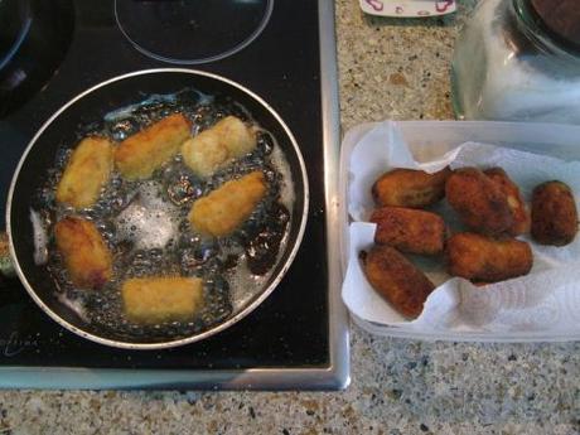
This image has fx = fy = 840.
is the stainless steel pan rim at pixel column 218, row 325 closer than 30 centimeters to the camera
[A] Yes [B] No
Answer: [B]
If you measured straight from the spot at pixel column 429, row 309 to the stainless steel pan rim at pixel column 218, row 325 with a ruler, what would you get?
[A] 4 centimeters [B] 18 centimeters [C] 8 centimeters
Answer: [B]
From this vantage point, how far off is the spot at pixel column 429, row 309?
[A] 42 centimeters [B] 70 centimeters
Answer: [B]
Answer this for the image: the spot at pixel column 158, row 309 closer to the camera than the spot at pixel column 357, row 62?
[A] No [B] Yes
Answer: [B]
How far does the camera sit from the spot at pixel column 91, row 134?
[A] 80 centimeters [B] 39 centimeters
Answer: [A]
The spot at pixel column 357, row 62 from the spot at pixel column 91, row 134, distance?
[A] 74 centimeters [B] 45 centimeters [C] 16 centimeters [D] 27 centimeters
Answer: [D]
